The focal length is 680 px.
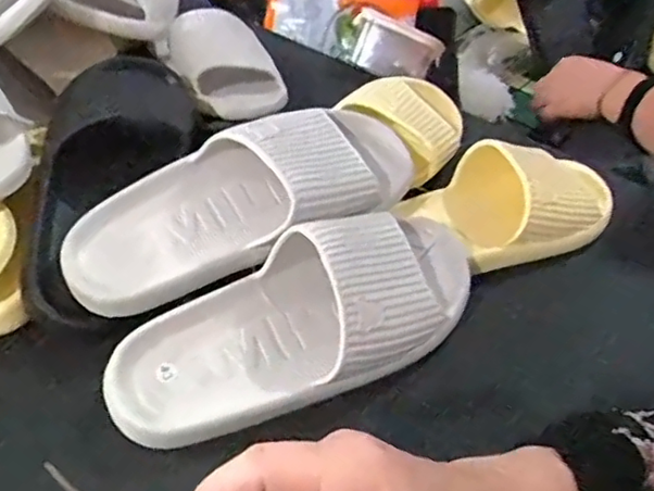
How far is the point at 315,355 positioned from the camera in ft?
1.522

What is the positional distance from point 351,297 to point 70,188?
9.52 inches

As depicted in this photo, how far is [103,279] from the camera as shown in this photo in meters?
0.477

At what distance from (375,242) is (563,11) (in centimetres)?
90.8

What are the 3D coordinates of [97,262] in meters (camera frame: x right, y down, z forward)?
(-0.163, 0.012, 0.481)

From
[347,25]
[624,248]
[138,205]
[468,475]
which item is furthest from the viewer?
[347,25]

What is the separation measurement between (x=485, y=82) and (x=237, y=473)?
0.813m

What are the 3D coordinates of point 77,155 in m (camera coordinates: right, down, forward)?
(-0.193, -0.070, 0.526)

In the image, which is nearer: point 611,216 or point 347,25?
point 611,216

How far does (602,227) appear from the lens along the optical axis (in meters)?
0.592

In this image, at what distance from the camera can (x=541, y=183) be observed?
571 millimetres

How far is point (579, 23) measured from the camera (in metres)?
1.209

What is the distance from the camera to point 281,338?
1.540 feet

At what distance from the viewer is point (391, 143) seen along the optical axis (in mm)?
570

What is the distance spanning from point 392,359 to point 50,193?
288mm

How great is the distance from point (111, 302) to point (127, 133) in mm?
146

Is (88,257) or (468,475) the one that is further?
(88,257)

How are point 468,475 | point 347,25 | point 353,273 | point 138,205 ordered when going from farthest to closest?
point 347,25 → point 138,205 → point 353,273 → point 468,475

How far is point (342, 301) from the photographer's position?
444 millimetres

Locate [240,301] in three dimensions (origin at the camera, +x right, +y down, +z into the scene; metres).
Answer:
(-0.061, 0.039, 0.476)

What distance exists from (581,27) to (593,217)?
76.0cm

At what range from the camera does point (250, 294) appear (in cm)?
47.6

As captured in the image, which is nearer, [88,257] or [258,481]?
[258,481]
